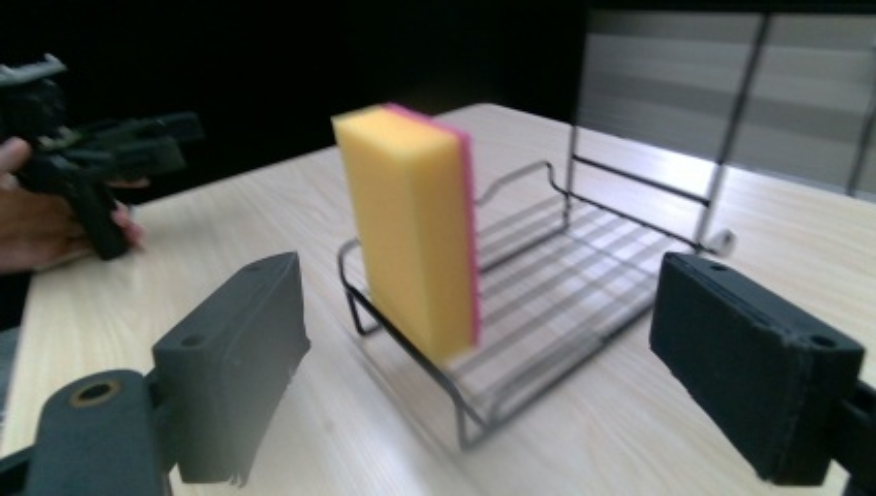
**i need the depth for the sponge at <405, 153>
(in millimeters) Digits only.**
162

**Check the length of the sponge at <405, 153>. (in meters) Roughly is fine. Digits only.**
0.12

